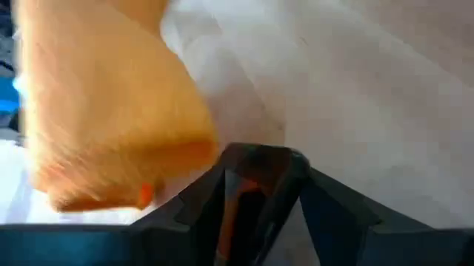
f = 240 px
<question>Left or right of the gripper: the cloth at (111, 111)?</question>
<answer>I'm going with left.</answer>
